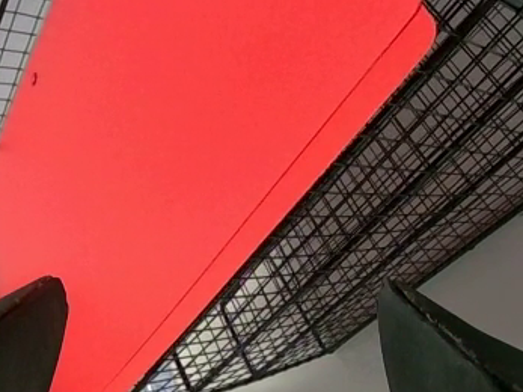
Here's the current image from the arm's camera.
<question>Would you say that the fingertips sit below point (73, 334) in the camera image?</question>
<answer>nope</answer>
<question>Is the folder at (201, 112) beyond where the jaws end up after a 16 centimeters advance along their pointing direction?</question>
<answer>nope</answer>
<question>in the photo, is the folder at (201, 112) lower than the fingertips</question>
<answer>nope</answer>
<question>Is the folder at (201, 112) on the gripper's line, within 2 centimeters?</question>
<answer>yep</answer>
